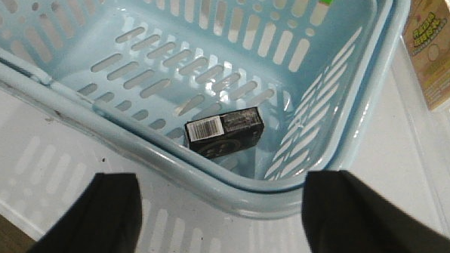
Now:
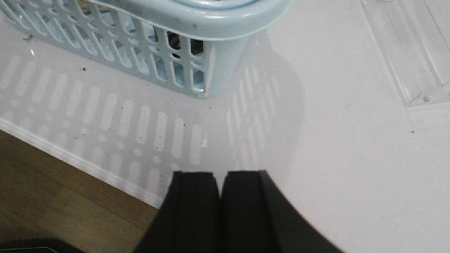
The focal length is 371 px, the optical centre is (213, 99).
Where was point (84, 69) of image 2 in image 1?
[103, 159]
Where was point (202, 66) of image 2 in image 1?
hidden
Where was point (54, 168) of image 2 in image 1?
hidden
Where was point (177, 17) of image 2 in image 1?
[214, 196]
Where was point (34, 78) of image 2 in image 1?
[51, 164]
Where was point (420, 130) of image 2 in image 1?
out of view
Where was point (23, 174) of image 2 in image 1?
hidden
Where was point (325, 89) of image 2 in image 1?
hidden
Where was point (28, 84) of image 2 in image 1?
[44, 171]
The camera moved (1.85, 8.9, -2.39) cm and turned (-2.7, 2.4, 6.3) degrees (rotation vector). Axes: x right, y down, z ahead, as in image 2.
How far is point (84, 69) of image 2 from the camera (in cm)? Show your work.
Match in image 1: (103, 159)
Lens distortion: small
Without the rotation = (103, 159) rotated by (2.7, -2.4, -6.3) degrees = (93, 154)
Shift in y = 154 - 69 = 85 px
Pixels from centre = 154 - 99 = 55 px
Depth = (focal length · move down - pixels from centre · move ahead) / shift = (371 · 8.9 - 55 · (-2.39)) / 85 = (3301.9 - (-131.45)) / 85 = 3433.35 / 85 = 40.4 cm
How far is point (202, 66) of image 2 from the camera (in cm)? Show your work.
Match in image 1: hidden, so can't triangulate
Depth by eye ≈ 31.3 cm
